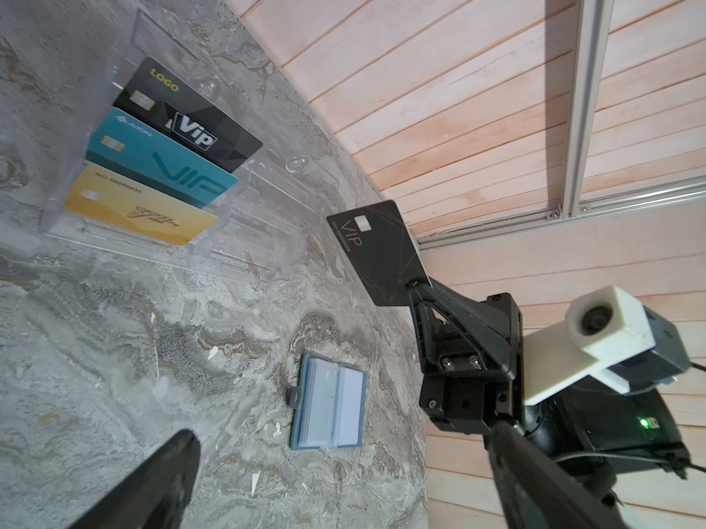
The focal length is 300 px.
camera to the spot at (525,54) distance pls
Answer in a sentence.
The spot at (525,54) lies at roughly 18.2 in from the camera.

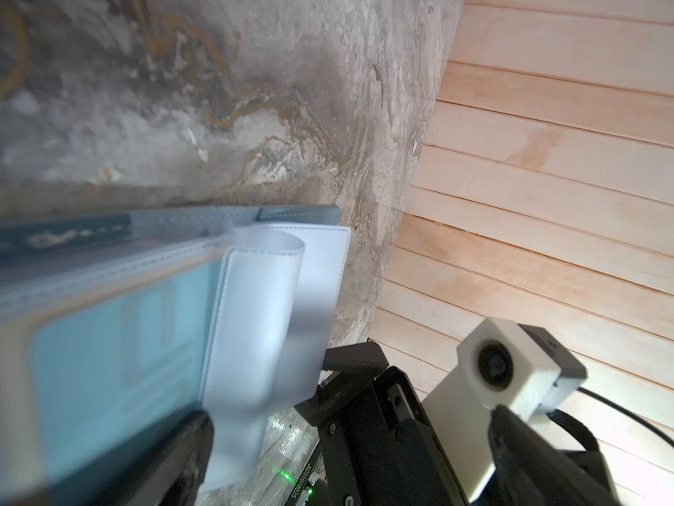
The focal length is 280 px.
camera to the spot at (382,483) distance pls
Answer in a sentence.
The spot at (382,483) lies at roughly 6.0 in from the camera.

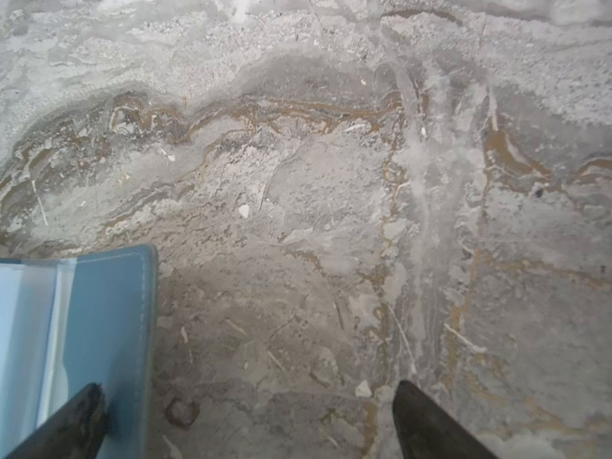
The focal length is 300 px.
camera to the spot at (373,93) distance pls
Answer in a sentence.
The spot at (373,93) lies at roughly 6.3 in from the camera.

